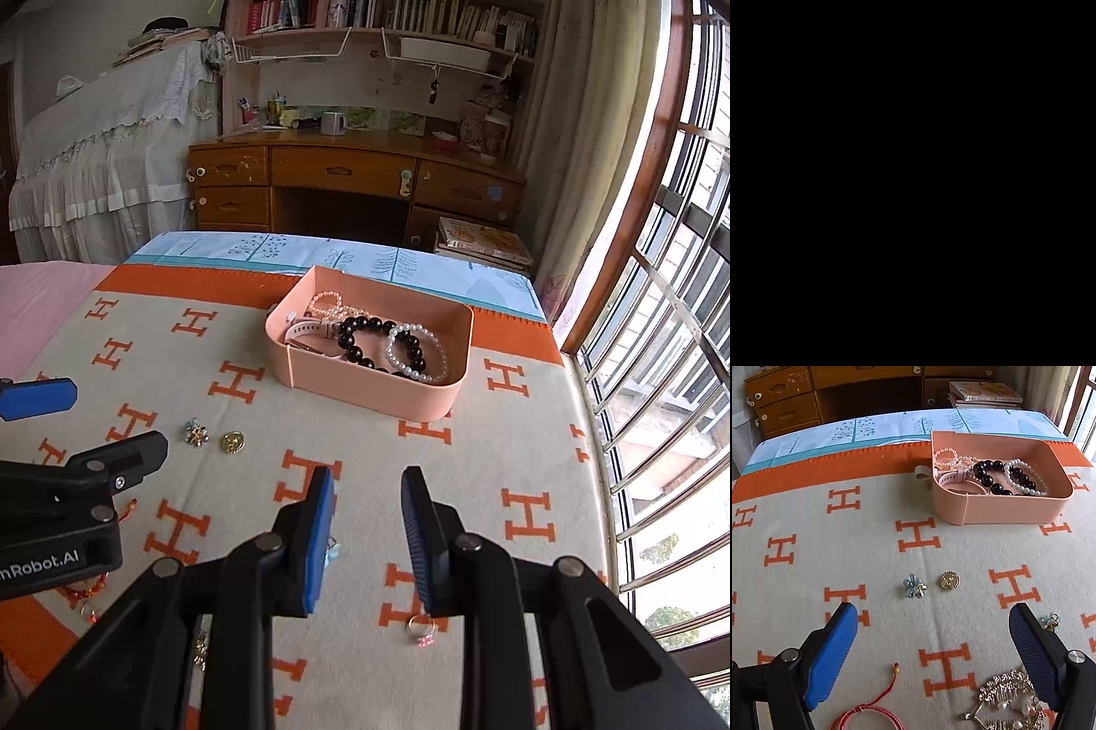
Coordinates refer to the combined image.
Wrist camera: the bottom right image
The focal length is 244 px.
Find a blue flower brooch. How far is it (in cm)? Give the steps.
Position in the image: (914, 586)
Opposite edges: (904, 579), (923, 597)
Apparent span = √((923 − 904)² + (597 − 579)²) = 26 px
Physical span ≈ 2.5 cm
Depth = focal length × physical span / apparent span = 244 × 2.5 / 26 = 23.5 cm
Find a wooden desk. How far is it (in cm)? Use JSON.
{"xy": [872, 374], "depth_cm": 85.2}
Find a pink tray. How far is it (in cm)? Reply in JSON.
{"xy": [995, 513], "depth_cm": 26.8}
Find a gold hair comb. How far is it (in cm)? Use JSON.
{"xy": [1009, 709], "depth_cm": 17.2}
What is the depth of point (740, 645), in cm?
19.3
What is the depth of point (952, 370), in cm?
87.6
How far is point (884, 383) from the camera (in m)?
1.173
